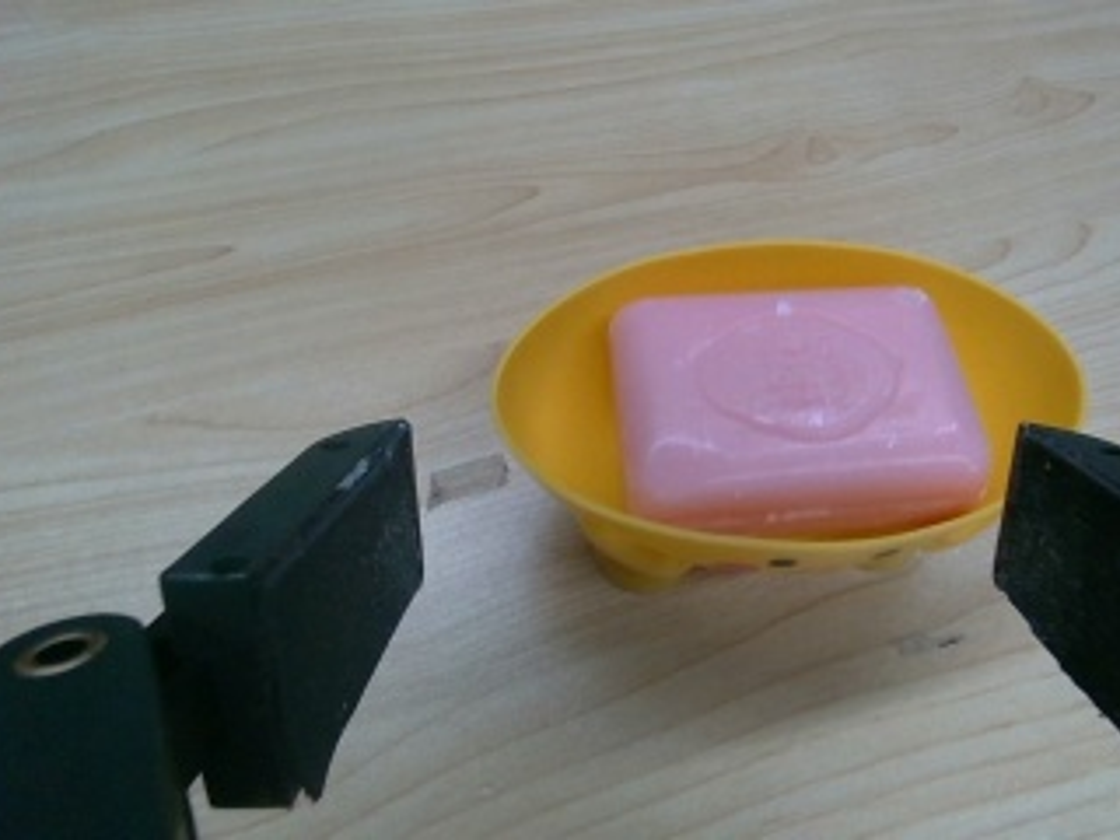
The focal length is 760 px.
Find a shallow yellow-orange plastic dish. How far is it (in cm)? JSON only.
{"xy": [551, 383], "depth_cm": 17.2}
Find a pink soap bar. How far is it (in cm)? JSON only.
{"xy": [799, 411], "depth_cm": 15.7}
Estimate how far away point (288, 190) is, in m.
0.251
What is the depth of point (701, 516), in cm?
15.1
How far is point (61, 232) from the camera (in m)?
0.236
